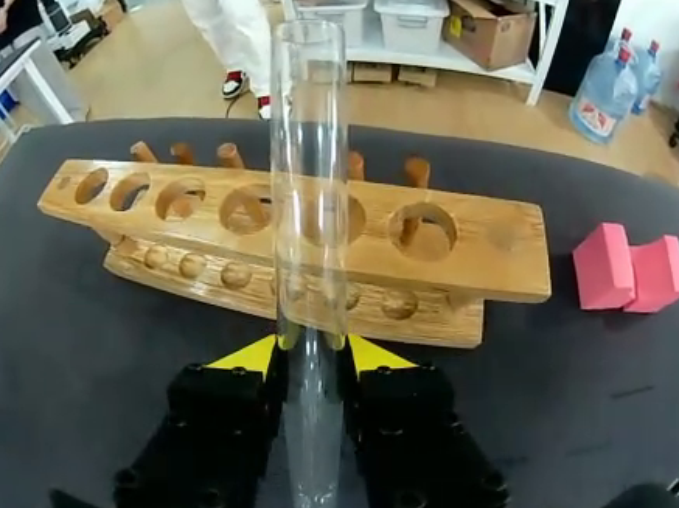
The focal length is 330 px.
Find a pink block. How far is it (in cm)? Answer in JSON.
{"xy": [602, 257], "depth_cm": 13.8}
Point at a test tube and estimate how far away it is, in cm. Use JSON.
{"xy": [308, 47], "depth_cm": 8.4}
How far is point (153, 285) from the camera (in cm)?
18.6
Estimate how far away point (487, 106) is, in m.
1.284
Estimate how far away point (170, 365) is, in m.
0.166
